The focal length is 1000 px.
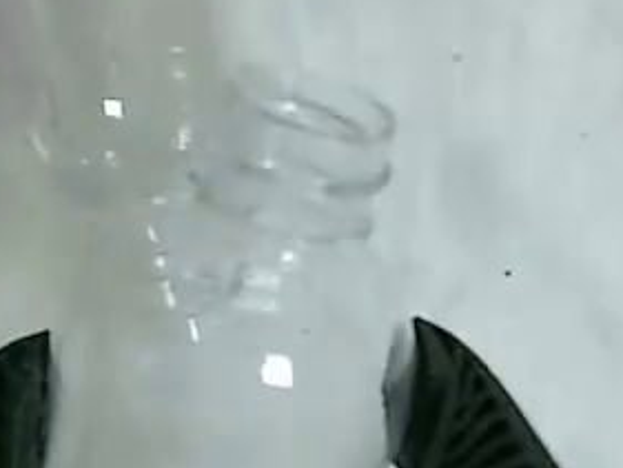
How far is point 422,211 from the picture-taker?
6.68 inches

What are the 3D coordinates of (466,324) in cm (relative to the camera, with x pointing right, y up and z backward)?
(2.7, -1.6, -17.5)

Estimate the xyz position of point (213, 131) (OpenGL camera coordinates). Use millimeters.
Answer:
(-16, 16, -159)

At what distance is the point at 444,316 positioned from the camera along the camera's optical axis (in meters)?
0.174

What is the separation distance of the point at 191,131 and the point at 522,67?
5.4cm

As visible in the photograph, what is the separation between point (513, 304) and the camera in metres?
0.175

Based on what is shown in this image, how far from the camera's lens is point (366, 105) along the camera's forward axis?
0.164m

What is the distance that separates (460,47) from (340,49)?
0.76 inches

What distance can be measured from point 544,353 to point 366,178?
0.045 m

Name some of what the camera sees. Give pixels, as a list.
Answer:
- uncapped bottle [211,433]

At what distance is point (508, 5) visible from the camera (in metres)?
0.163

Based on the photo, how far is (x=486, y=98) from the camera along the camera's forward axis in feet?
0.545

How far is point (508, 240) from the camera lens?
0.172 m

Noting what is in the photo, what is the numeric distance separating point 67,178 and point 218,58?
0.032 metres

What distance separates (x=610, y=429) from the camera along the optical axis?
18.1cm

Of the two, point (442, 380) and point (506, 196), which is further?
point (506, 196)
